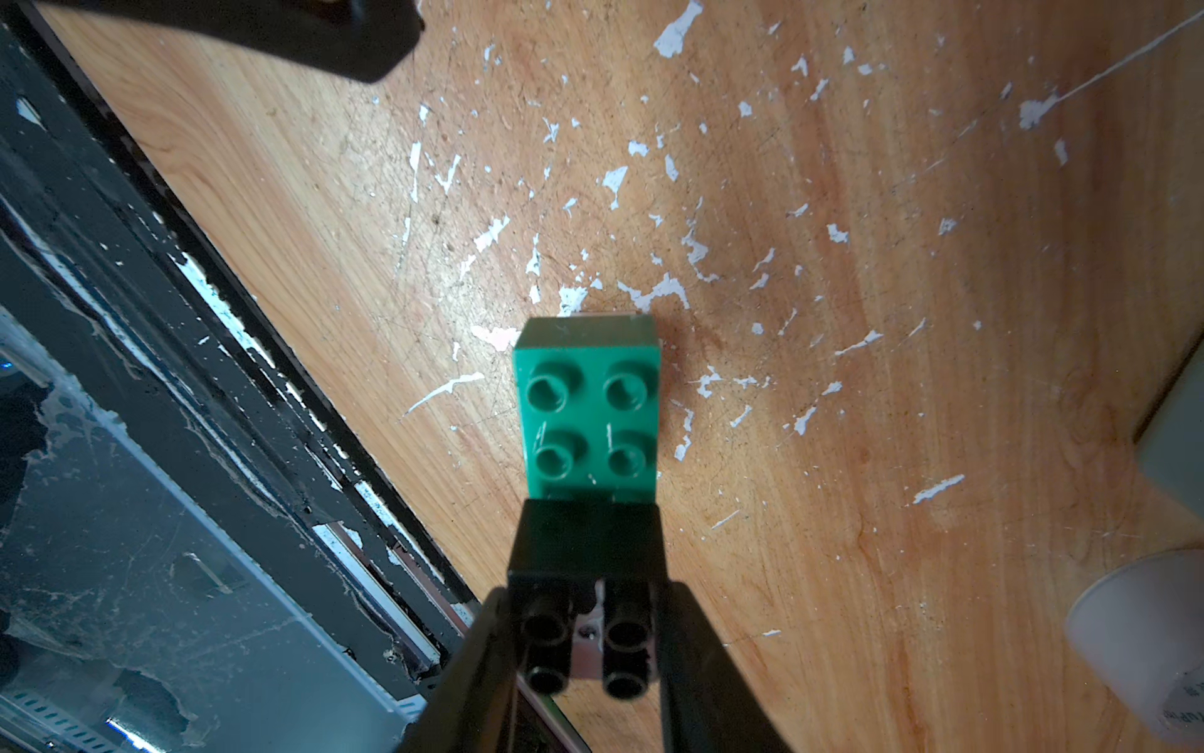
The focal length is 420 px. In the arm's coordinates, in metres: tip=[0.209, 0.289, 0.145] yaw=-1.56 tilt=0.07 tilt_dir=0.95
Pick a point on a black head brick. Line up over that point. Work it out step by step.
Black head brick: pixel (587, 553)
Spot straight below the gripper: (592, 607)
Offset right in the picture ≈ -0.001 m
Offset up in the picture ≈ 0.018 m
Picture right, in the arm's axes = (cos(yaw), sin(yaw)) = (cos(-1.56), sin(-1.56)) = (0.011, -1.000)
Picture up, in the arm's axes = (-sin(yaw), cos(yaw)) = (1.000, 0.011)
Move = offset right × picture right + offset up × picture up = -0.001 × (0.011, -1.000) + 0.018 × (1.000, 0.011) = (0.018, 0.001) m
Goal = tip + move = (0.209, 0.289) + (0.018, 0.001) = (0.227, 0.290) m
Length of the move = √(0.018² + 0.001²) = 0.018 m
Lined up before moving (within 0.02 m)? 0.018 < 0.02, so yes
